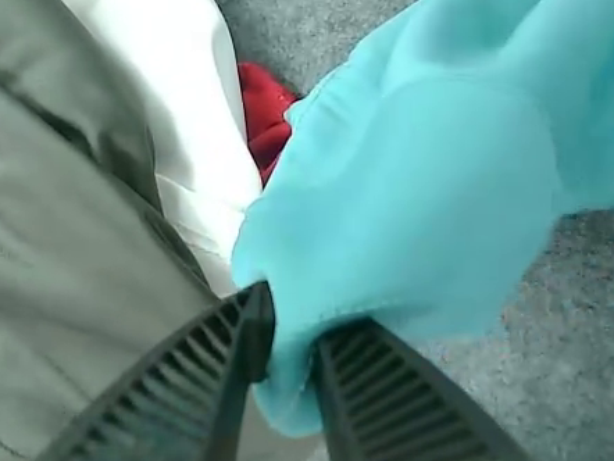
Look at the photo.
Prompt: What distance is there between the surface at 253,327 and the surface at 382,396 (millimeters)?
Response: 30 mm.

Prompt: Which lies at a shorter distance from the camera: the surface at 206,92 or the surface at 382,396?
Response: The surface at 382,396.

Prompt: How far is the surface at 361,345 from me, looking through this camera (millimeters)?
Response: 114 mm.

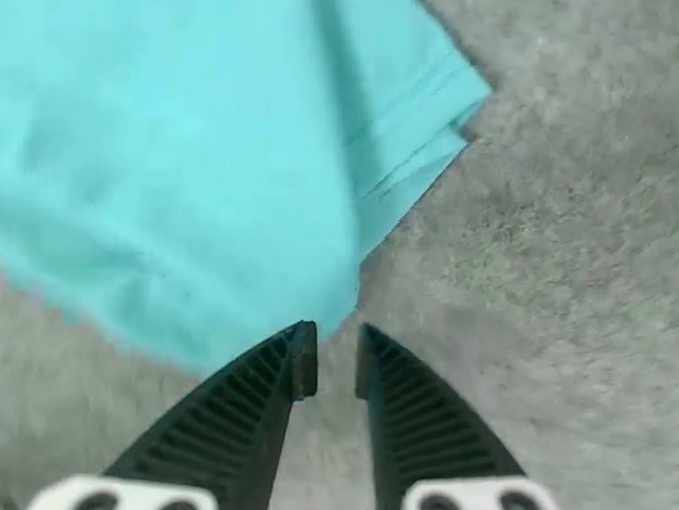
Prompt: What distance is there between the surface at 442,186 and the surface at 77,238 (millimeters)?
Response: 140 mm.

Prompt: How far is the surface at 380,251 from me, looking through this camera (millimeters)?
Response: 197 mm.

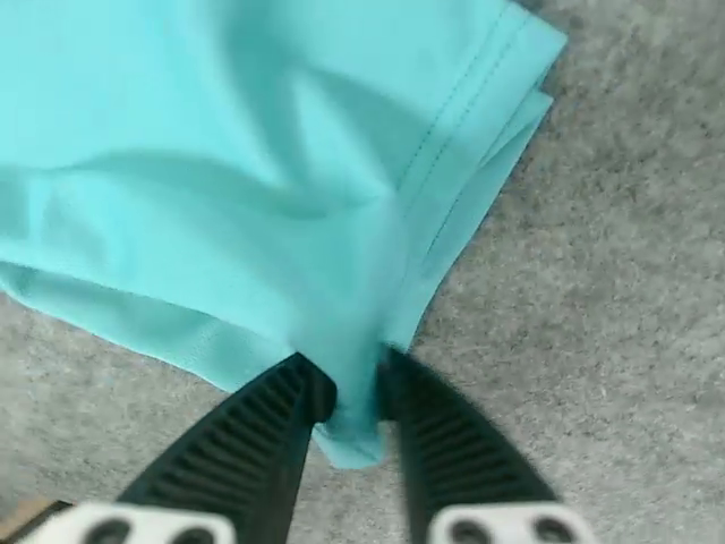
Prompt: What distance is there between the surface at 510,455 and the surface at 423,139 (millimeters)?
Response: 93 mm.

Prompt: How far is the surface at 75,435 from me, looking through this camera (millimeters)?
Response: 231 mm.

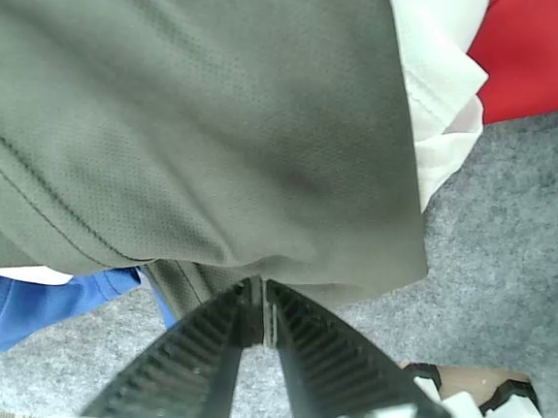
Prompt: What distance is there between the surface at 130,348 and the surface at 442,319 (millimeters)?
Response: 161 mm.

Prompt: How far is the surface at 262,212 from me, looking through this camera (millimeters)?
Response: 143 mm.

